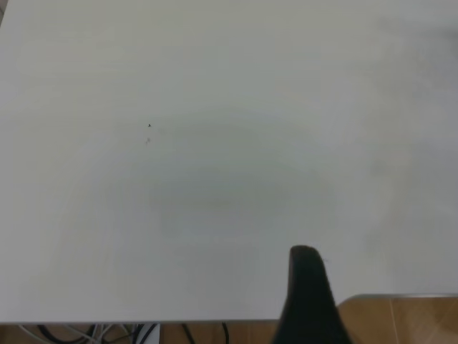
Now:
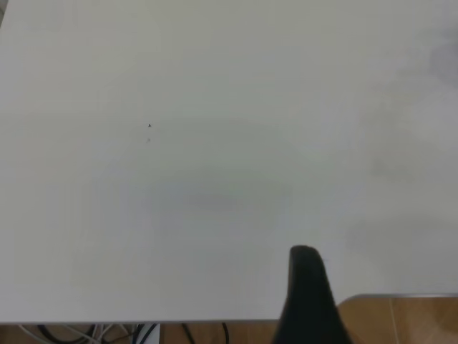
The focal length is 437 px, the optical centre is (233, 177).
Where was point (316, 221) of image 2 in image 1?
[316, 220]
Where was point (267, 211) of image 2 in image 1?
[266, 210]
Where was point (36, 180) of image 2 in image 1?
[34, 180]
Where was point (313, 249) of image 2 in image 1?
[314, 249]
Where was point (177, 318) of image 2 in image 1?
[176, 319]
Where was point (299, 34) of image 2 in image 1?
[299, 33]
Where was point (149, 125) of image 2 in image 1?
[149, 126]
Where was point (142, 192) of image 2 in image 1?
[140, 192]
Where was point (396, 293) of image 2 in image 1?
[397, 293]
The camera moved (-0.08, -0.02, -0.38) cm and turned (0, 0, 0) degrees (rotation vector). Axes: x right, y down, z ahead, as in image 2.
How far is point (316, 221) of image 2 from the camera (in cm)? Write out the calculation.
Match in image 1: (316, 220)
Lens distortion: small
With the camera's turn undone = (316, 220) rotated by (0, 0, 0) degrees = (316, 220)
Shift in y = 220 - 221 = -1 px, too small to triangulate
Depth by eye ≈ 50.3 cm
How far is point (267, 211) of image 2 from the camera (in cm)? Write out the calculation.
Match in image 1: (266, 210)
Lens distortion: small
With the camera's turn undone = (266, 210) rotated by (0, 0, 0) degrees = (266, 210)
Shift in x = 266 - 267 = -1 px, too small to triangulate
Depth by eye ≈ 50.7 cm
